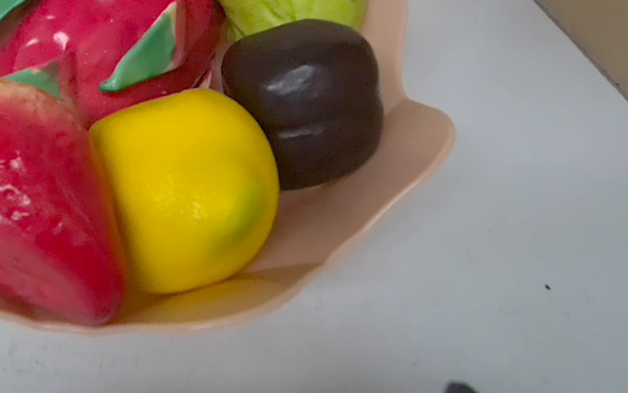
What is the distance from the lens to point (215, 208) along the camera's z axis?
0.155 metres

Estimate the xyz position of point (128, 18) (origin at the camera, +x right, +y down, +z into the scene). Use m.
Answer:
(-0.067, -0.060, 0.184)

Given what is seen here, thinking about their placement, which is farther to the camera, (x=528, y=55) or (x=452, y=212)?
(x=528, y=55)

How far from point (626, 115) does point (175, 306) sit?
29.2cm

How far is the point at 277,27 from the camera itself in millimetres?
199

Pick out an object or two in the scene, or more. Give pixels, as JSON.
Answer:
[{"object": "plate", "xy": [326, 234]}]

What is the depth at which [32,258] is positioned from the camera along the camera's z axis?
12.6cm

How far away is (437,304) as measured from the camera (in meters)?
0.240

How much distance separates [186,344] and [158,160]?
78 millimetres

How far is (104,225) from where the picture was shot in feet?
0.454

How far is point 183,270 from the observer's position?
15.8cm

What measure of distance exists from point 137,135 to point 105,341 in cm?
8.1

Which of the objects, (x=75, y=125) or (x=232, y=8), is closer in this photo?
(x=75, y=125)

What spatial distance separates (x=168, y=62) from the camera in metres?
0.192

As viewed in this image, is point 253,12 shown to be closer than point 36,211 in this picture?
No

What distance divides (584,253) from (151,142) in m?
0.197

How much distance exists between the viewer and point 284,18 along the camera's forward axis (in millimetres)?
217

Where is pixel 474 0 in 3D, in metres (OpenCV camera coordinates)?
(0.107, -0.130, 0.414)
